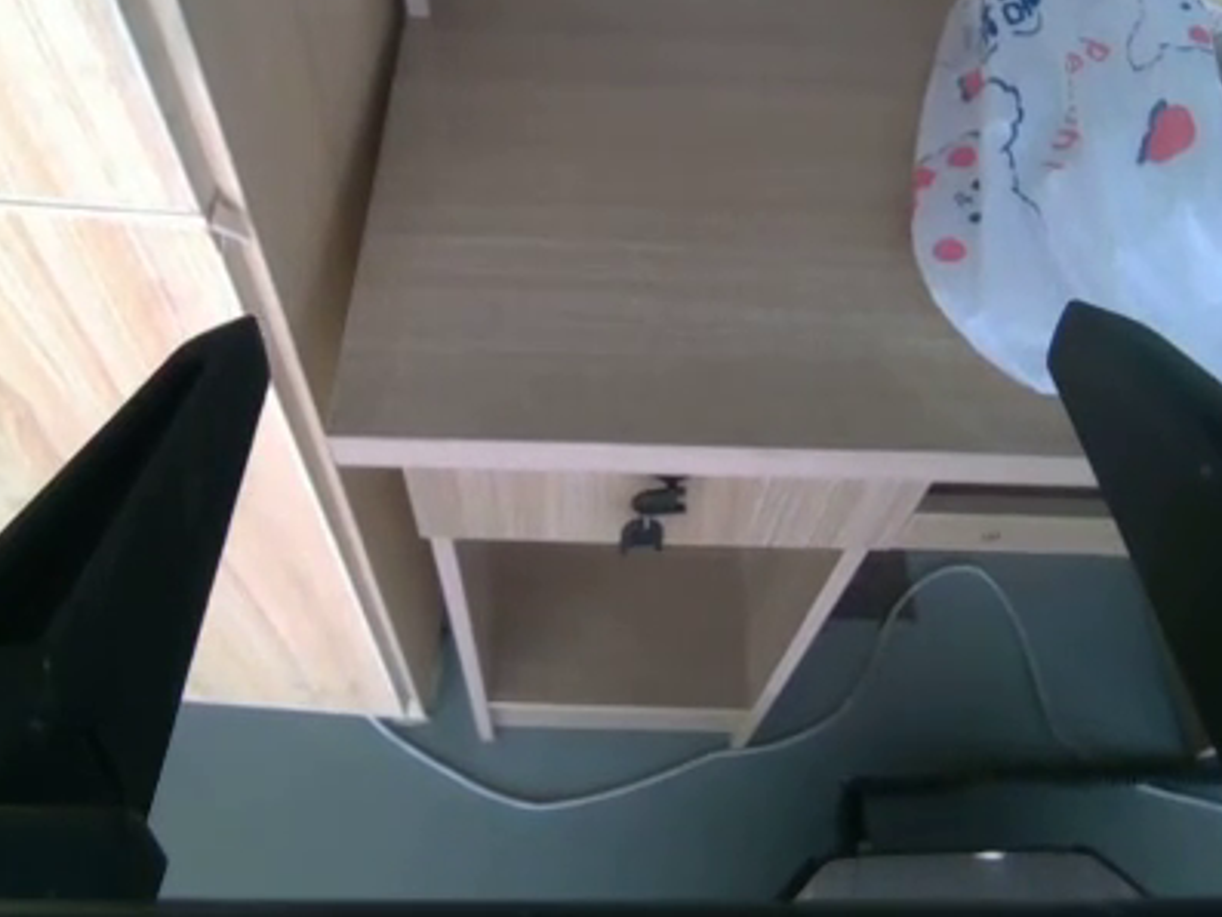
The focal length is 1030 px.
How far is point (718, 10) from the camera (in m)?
0.688
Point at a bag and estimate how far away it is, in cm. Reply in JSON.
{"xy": [1088, 124], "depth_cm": 47.4}
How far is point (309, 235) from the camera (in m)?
0.551
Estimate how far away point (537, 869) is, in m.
1.042
